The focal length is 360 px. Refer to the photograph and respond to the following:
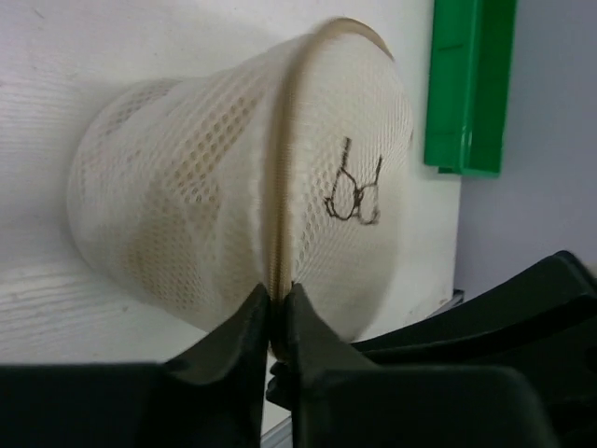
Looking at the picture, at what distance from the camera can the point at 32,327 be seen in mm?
197

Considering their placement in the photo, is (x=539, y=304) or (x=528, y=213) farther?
(x=528, y=213)

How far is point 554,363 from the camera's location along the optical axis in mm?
114

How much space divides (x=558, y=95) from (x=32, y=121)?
0.784 metres

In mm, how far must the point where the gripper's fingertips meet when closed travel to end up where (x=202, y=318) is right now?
48

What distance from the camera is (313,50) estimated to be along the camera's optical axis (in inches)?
5.41

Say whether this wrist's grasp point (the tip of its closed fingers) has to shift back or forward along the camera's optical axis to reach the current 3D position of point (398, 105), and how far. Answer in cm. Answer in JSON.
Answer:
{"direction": "forward", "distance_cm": 3.1}

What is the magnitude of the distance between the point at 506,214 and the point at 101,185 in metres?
0.742

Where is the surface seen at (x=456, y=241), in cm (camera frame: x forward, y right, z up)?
(73.9, 31.0, -2.9)

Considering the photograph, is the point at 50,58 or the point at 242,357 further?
the point at 50,58

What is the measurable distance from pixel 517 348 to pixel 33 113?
247 millimetres

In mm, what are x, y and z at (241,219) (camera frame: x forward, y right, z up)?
(132, -23, 3)

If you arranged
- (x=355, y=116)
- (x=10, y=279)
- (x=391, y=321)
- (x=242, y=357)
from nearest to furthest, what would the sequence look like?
1. (x=242, y=357)
2. (x=355, y=116)
3. (x=10, y=279)
4. (x=391, y=321)

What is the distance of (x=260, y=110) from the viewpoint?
0.132m

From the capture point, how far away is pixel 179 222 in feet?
0.497

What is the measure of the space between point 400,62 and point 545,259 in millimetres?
418

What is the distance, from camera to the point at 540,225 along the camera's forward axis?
68.9 cm

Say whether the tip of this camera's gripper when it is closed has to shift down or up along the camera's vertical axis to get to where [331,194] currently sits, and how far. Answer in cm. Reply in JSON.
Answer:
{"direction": "up", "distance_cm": 3.8}

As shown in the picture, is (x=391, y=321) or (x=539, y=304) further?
(x=391, y=321)

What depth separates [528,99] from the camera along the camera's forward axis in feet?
2.240

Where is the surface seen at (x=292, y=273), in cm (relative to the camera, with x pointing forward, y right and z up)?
(13.5, -0.4, -1.7)

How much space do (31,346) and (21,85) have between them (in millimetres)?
139

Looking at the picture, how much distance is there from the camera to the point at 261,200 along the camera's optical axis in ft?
0.421

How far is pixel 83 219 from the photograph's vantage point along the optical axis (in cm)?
19.3

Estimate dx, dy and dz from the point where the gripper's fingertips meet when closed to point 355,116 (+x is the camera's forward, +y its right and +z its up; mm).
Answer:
(10, 30, 73)

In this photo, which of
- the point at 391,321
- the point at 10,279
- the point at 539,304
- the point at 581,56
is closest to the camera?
the point at 539,304
